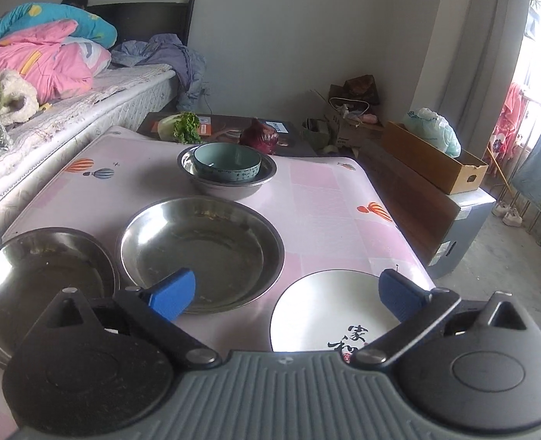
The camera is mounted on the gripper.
Q1. Is the bed at column 50, row 96 nearer to the camera than the spot at pixel column 446, row 200, or the other way round?
A1. the bed at column 50, row 96

Q2. Give a pixel on a steel bowl, and its distance along the optical axis in metres.
A2. column 261, row 183, 0.441 m

Q3. Range to the lettuce at column 181, row 127?
A3. 0.686 m

Q4. How far does the red onion at column 261, row 138 lie from the point of view of this shot?
A4. 0.715 m

